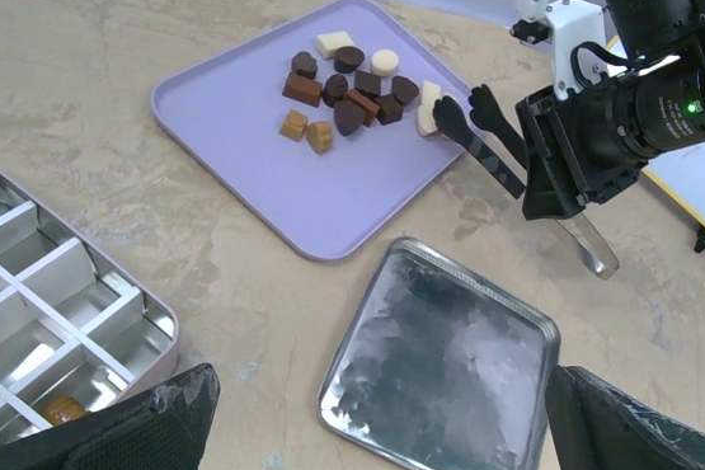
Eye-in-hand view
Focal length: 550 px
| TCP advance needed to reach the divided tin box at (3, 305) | 11.8 centimeters |
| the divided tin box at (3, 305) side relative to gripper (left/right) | left |
